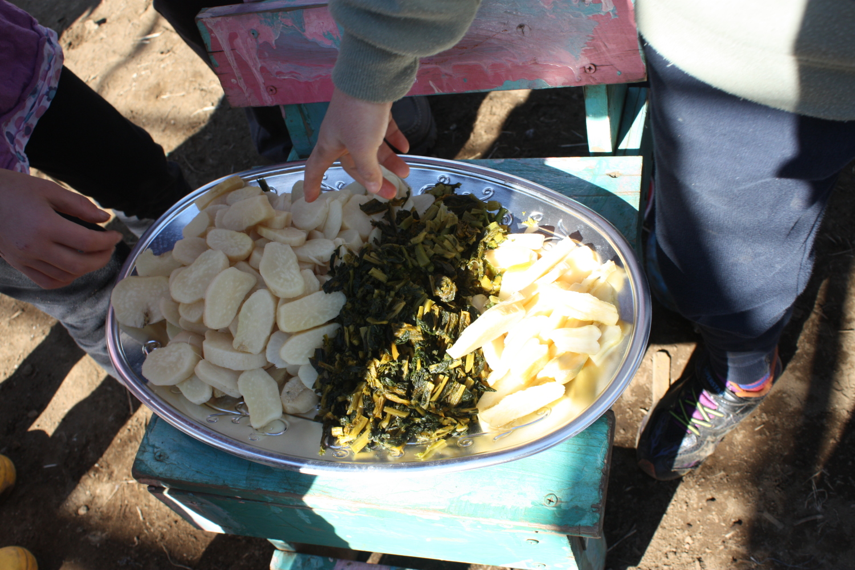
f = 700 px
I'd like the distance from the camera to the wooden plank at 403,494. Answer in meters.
0.601
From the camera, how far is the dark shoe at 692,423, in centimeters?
79.9
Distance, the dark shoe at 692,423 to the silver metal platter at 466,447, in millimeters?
377
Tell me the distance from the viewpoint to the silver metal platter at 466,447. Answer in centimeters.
54.1
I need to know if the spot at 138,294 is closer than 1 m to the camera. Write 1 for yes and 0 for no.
1
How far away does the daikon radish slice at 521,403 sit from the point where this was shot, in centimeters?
53.3
